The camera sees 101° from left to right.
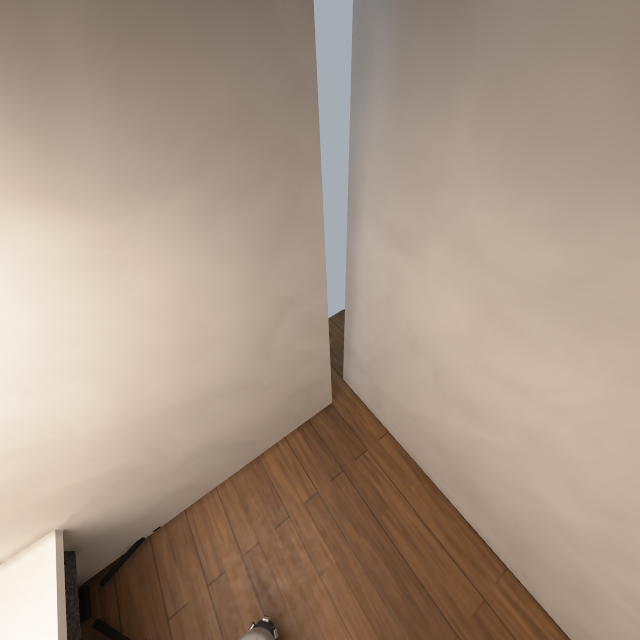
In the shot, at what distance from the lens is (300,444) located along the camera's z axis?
2.141 metres

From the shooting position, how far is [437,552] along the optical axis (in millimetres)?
1676

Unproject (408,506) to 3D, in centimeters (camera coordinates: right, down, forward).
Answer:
(61.8, 130.3, 183.7)

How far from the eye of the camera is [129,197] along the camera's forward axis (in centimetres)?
63.7

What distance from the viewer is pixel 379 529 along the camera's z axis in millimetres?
1765

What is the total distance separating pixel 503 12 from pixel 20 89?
36.28 inches

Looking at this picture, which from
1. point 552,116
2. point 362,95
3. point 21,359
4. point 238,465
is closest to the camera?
point 552,116

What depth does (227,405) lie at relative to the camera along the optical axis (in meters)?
1.417

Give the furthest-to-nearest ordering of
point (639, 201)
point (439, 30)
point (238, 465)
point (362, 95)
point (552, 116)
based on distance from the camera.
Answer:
point (238, 465) → point (362, 95) → point (439, 30) → point (552, 116) → point (639, 201)

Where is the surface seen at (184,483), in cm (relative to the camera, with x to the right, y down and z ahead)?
(-85.4, 103.1, 165.8)

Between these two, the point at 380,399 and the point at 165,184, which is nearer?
the point at 165,184

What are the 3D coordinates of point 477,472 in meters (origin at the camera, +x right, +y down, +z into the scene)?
(0.833, 0.806, 1.390)

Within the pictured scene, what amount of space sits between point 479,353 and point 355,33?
1.134 meters

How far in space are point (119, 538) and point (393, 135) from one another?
8.288ft

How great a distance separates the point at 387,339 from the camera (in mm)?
1495

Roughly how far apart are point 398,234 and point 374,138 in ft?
1.128

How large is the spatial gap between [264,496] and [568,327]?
2.060 meters

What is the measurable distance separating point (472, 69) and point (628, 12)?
255 mm

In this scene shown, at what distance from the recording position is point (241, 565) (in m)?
1.686

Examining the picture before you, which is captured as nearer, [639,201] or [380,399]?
[639,201]

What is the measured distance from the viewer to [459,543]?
1.698 metres

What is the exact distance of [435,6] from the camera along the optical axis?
61.4 centimetres
